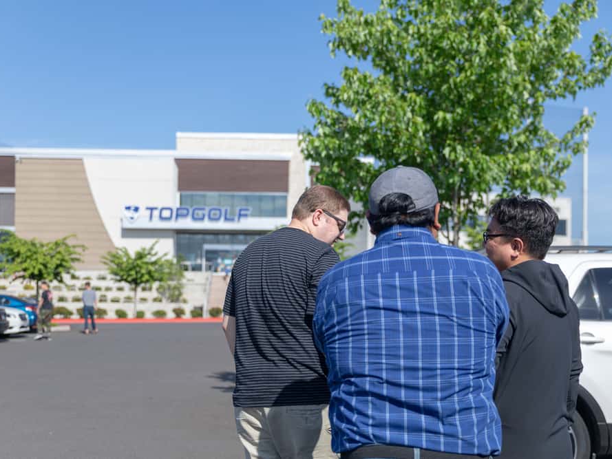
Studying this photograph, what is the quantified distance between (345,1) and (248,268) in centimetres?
939

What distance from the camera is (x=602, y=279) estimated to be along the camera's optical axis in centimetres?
559

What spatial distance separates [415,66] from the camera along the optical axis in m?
11.4

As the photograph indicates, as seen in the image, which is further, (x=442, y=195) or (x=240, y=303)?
(x=442, y=195)

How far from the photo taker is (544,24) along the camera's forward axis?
11.3 m

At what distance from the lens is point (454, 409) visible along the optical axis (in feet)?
6.85

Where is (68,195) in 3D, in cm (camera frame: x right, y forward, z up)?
(-2027, 5903, 294)

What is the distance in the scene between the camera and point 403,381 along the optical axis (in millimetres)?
2095

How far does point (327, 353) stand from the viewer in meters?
2.29

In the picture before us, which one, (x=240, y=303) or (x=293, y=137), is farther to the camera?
(x=293, y=137)

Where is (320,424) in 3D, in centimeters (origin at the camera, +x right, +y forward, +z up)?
(7, 329, -92)

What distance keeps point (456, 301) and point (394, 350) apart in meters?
0.24

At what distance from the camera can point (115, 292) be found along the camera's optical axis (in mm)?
49396

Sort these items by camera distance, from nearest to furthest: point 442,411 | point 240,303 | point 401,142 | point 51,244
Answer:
point 442,411 → point 240,303 → point 401,142 → point 51,244

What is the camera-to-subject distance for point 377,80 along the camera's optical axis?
36.7 ft

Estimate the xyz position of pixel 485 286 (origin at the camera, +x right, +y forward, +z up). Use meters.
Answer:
(0.56, 2.18, -0.18)

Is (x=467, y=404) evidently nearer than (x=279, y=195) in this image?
Yes

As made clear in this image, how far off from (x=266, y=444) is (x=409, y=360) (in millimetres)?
1519

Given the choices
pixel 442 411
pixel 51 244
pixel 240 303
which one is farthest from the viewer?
pixel 51 244

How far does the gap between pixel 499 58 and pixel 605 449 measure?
21.0 feet

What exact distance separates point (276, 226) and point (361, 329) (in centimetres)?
5149

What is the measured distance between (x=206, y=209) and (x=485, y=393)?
58514 millimetres

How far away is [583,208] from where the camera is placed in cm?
3695
